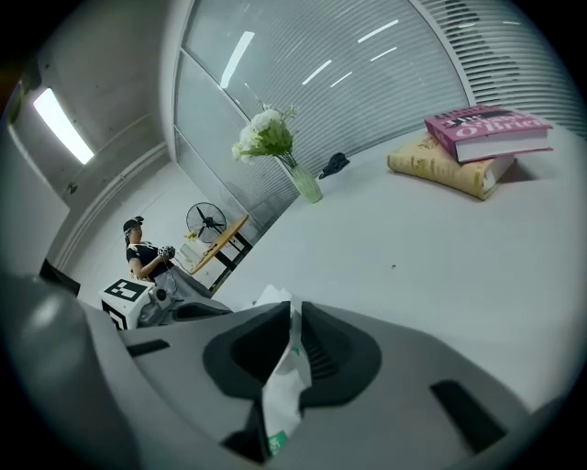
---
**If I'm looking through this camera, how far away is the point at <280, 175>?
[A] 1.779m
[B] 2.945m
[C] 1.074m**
[C]

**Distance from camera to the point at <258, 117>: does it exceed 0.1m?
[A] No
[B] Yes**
[B]

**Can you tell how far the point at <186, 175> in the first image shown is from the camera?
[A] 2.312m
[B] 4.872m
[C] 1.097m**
[A]

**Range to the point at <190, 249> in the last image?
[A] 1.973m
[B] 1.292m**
[B]

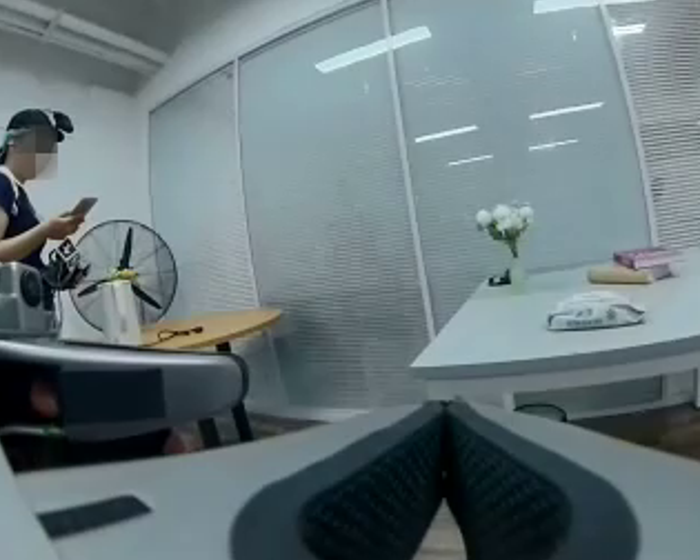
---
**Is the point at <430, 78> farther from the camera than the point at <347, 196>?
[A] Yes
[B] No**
[B]

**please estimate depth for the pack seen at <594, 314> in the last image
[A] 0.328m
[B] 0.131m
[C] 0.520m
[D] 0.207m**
[C]

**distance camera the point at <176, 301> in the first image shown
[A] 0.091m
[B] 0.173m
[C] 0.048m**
[B]

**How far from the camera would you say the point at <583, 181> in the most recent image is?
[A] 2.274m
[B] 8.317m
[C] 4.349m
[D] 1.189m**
[D]

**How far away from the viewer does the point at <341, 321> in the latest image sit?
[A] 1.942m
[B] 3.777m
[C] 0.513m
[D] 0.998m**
[A]

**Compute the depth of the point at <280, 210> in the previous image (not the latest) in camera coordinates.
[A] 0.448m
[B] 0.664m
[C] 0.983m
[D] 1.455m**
[D]

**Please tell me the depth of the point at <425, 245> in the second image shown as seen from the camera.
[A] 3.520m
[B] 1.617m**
[B]

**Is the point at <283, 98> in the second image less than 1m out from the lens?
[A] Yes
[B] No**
[B]

